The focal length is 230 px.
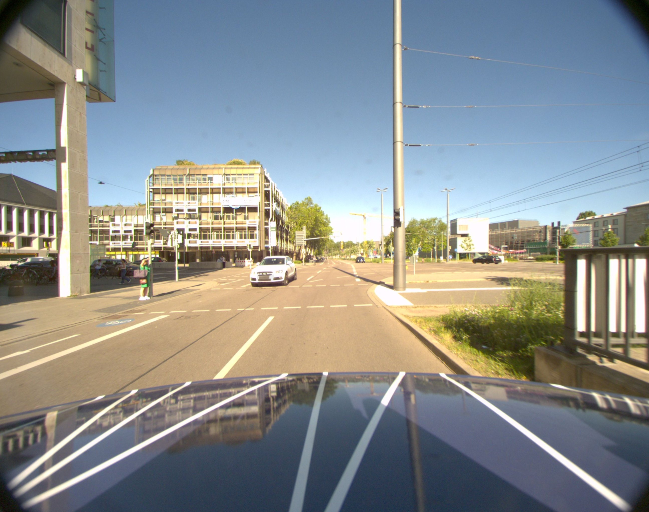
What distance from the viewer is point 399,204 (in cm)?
883

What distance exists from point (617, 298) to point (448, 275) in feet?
45.9

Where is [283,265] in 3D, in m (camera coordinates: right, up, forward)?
(-2.54, -0.41, 13.71)

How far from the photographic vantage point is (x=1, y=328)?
5.85m

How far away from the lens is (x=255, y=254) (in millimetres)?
65960

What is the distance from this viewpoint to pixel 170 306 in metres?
8.61

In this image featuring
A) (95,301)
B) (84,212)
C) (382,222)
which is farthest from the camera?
(382,222)

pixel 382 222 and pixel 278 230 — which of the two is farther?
pixel 278 230

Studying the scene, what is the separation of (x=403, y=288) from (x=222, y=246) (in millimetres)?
46512

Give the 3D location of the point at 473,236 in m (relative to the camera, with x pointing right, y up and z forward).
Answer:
(46.29, 7.02, 71.56)

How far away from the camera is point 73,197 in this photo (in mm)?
10012

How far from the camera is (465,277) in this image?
1295 centimetres

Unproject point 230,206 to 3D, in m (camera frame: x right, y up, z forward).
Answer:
(-19.51, 10.70, 46.60)

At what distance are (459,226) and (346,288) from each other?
74362mm

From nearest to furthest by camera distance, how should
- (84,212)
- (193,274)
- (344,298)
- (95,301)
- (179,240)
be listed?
(344,298) < (95,301) < (84,212) < (179,240) < (193,274)

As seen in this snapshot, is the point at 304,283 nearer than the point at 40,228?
Yes

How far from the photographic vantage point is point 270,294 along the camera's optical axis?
10.2 metres

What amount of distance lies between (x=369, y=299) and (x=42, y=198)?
81.9 metres

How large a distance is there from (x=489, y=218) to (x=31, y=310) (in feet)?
293

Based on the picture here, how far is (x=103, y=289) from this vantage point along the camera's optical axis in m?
13.1

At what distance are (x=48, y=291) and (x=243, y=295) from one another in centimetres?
1172

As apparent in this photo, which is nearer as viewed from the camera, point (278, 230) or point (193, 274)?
point (193, 274)

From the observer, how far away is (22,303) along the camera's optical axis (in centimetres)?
909
